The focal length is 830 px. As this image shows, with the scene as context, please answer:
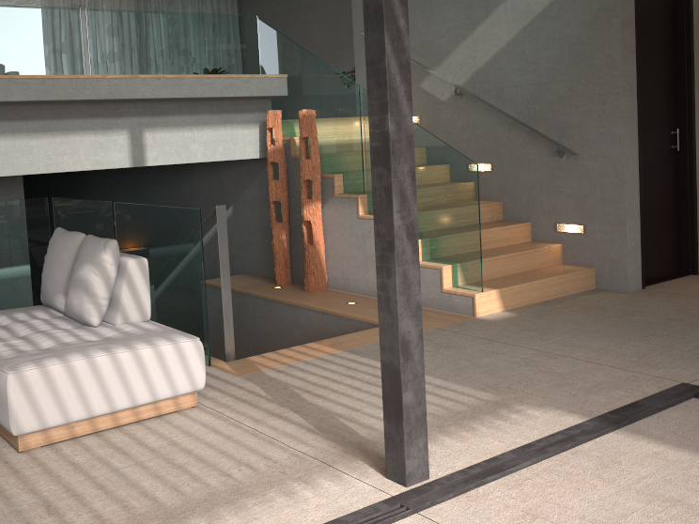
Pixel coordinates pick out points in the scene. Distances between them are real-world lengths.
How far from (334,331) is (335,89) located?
2140 millimetres

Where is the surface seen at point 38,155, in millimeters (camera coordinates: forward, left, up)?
(6555, 2516, 858)

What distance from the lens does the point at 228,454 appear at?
3719mm

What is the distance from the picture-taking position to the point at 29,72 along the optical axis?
20.9ft

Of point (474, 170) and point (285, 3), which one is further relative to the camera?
point (285, 3)

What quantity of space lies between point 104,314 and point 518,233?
3.95m

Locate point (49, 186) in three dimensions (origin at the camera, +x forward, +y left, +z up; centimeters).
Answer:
(1331, 491, 123)

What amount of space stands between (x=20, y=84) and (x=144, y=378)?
10.4ft

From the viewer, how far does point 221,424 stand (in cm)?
410

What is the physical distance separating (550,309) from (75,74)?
418 centimetres

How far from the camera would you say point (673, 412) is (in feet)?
13.4

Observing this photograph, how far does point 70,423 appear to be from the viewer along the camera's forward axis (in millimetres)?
3949

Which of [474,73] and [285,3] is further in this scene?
[285,3]

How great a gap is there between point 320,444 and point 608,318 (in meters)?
2.91

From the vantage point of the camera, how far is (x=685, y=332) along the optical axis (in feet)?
17.9

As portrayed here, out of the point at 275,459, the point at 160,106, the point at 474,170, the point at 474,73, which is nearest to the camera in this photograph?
the point at 275,459

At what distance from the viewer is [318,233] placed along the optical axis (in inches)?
289

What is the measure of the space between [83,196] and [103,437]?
346 inches

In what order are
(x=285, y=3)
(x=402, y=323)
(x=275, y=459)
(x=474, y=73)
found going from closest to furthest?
(x=402, y=323) → (x=275, y=459) → (x=474, y=73) → (x=285, y=3)

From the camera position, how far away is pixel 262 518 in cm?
310

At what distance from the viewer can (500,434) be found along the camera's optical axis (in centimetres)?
384

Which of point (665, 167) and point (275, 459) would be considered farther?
point (665, 167)

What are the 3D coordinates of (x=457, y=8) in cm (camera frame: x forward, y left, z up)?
(774, -102, 239)
